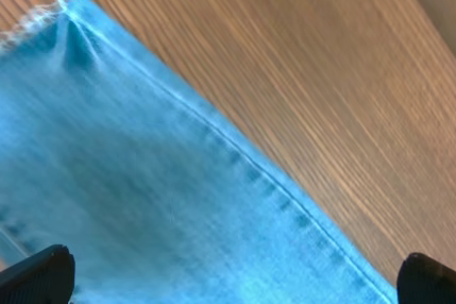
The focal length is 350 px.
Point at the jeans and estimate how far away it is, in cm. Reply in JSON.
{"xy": [71, 147], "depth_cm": 20.7}
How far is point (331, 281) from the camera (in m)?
0.250
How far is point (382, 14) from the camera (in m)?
0.298
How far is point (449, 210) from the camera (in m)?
0.294
